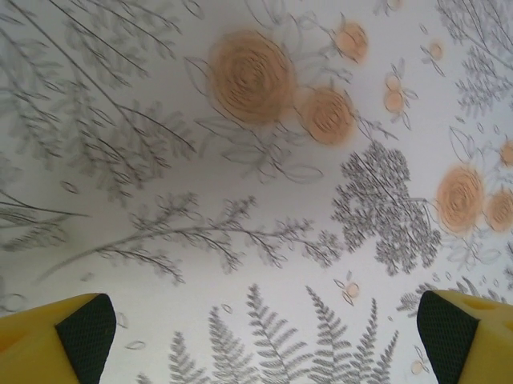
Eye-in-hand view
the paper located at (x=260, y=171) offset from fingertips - 0.1 centimetres to the left; 1.9 centimetres up; 6.0 centimetres forward
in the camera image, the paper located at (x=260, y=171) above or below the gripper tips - above
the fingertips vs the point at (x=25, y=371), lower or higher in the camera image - higher
